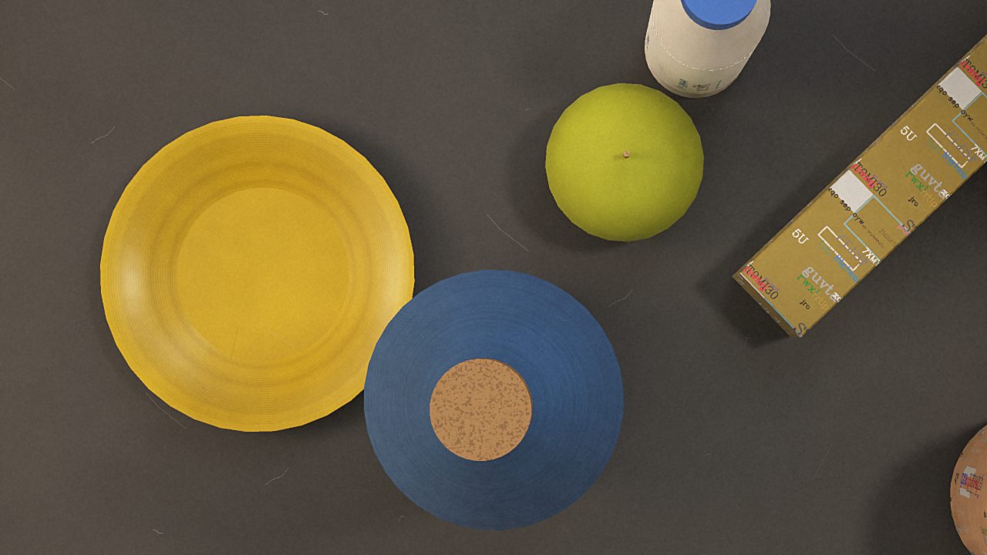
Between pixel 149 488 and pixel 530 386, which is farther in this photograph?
pixel 149 488

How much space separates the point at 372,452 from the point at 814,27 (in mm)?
285

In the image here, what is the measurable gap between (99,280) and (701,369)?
0.937 feet

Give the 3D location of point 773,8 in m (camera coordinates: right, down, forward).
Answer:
(0.130, -0.125, 0.841)

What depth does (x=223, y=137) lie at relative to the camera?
83.4 centimetres

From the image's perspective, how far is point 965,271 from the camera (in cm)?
83.4

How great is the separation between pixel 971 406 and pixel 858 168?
128 mm

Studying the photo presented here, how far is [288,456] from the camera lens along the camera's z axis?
846mm

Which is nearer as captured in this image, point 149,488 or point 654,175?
point 654,175

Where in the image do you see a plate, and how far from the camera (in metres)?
(254, 272), 0.845 metres

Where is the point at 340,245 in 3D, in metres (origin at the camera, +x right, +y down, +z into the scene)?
(-0.071, -0.015, 0.844)

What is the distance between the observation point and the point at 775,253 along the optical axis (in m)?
0.795

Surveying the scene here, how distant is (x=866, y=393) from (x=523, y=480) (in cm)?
30.5

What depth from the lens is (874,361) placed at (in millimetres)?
834

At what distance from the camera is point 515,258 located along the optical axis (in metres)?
0.844

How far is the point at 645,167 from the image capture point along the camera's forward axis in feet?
2.552

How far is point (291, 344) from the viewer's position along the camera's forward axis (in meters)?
0.843

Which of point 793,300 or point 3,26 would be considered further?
point 3,26
